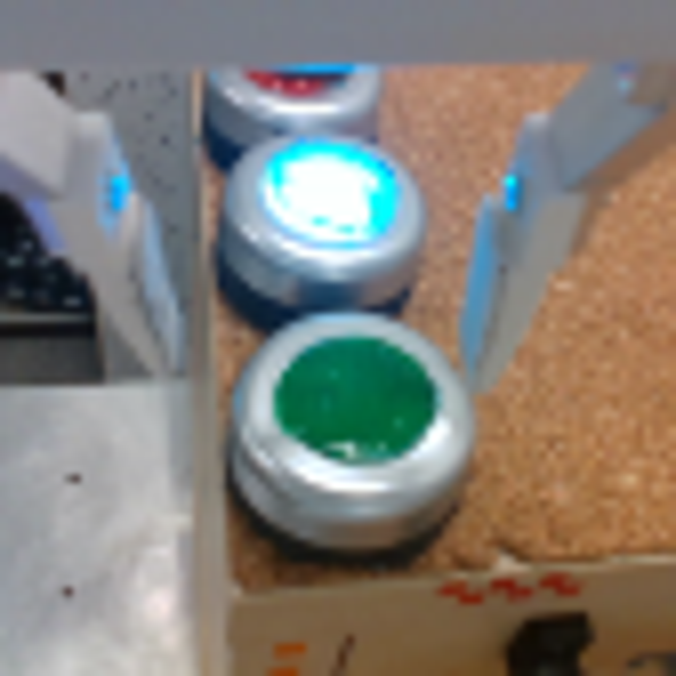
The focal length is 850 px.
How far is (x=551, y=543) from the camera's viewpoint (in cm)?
24.7

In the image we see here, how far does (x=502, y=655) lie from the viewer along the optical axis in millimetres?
309

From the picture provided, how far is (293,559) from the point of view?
0.765 ft

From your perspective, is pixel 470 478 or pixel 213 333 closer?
pixel 470 478

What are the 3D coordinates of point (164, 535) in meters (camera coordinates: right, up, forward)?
(-0.153, -0.166, 0.720)

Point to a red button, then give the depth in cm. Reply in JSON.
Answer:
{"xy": [293, 92], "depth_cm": 30.7}

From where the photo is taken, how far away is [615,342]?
0.982 ft

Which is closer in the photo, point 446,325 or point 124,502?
point 446,325

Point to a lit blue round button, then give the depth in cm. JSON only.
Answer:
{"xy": [317, 213], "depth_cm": 26.1}

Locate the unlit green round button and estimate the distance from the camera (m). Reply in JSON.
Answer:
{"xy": [350, 406], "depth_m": 0.224}

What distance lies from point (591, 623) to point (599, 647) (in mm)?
37

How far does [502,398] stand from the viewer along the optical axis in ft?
0.913

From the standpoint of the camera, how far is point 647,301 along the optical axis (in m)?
0.313

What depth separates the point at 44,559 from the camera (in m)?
0.695

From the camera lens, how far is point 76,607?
674 mm

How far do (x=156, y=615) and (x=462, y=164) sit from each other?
486 millimetres

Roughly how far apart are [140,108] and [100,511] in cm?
66.2

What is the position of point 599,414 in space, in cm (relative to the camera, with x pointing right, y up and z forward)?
(8.3, -2.5, 27.9)

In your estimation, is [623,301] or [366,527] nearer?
[366,527]

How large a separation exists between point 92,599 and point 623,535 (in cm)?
53.5
